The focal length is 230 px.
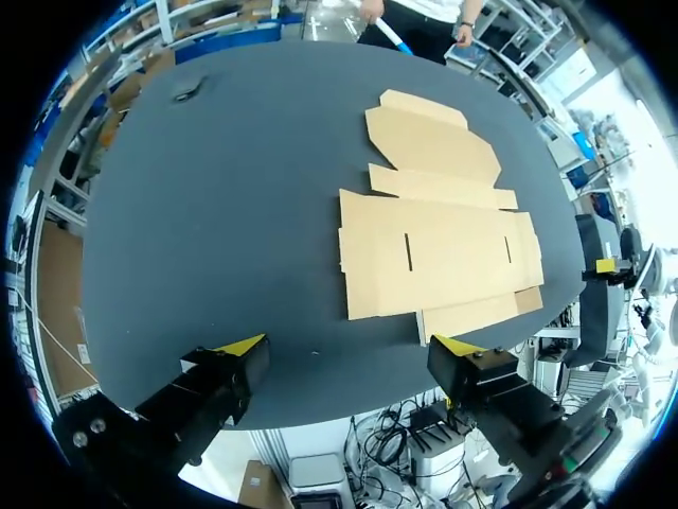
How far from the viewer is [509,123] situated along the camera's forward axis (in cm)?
41.0

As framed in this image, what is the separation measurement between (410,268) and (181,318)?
0.267 meters

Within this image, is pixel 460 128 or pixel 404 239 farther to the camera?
pixel 460 128

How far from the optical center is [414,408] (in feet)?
2.806

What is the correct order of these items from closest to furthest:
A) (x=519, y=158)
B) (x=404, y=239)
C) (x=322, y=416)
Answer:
(x=322, y=416)
(x=404, y=239)
(x=519, y=158)

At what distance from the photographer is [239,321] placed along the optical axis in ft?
0.666

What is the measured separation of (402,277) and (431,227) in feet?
0.262

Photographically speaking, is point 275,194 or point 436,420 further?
point 436,420

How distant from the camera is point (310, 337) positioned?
215 millimetres

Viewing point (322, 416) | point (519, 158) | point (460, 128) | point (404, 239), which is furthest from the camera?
point (519, 158)

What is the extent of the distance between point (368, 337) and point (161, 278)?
24.6cm

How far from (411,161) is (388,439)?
107.3 cm

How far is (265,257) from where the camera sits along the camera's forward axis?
221 mm

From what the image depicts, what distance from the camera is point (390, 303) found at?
0.781 feet

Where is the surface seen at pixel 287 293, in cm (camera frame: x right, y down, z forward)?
(-6.1, 3.2, 21.9)

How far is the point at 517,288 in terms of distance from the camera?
0.288 meters

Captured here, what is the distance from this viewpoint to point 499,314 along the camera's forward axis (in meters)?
0.267

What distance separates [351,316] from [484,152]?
1.254 feet

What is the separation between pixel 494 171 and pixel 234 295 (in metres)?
0.447

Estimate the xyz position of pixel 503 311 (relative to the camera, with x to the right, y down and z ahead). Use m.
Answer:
(0.234, 0.074, 0.270)

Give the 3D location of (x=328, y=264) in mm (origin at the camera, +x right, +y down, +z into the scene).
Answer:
(-20, 3, 233)

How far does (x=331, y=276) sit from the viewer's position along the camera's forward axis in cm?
23.1

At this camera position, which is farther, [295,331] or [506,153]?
[506,153]
